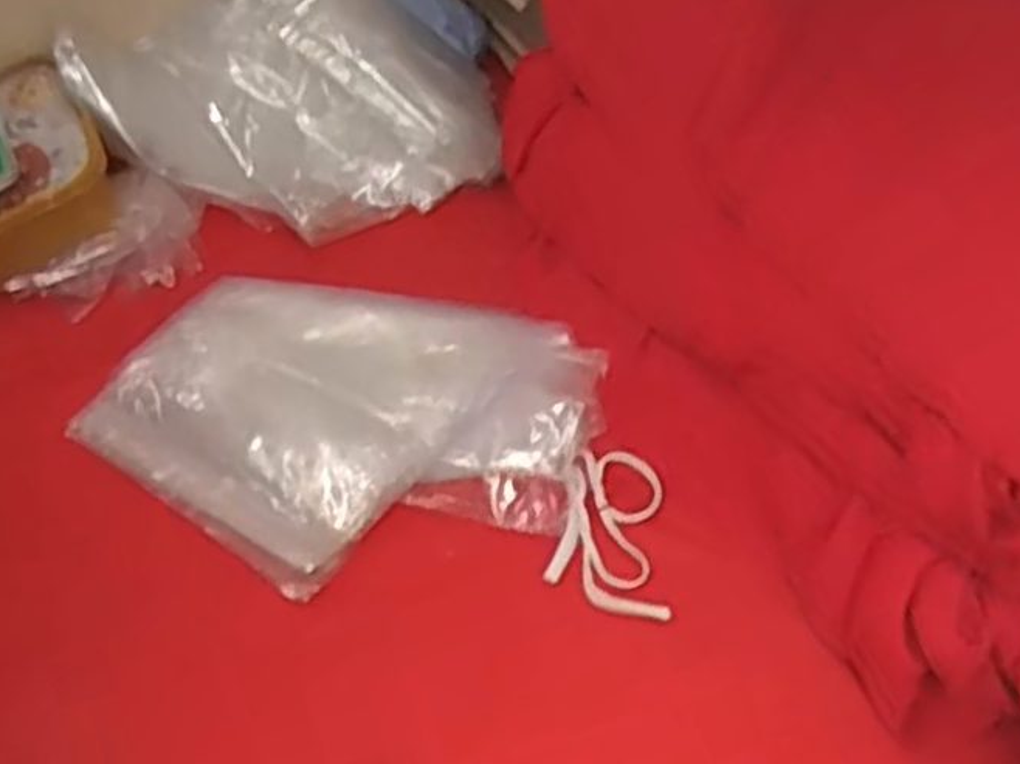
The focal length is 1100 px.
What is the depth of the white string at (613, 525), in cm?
73.0
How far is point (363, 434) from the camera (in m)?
0.78
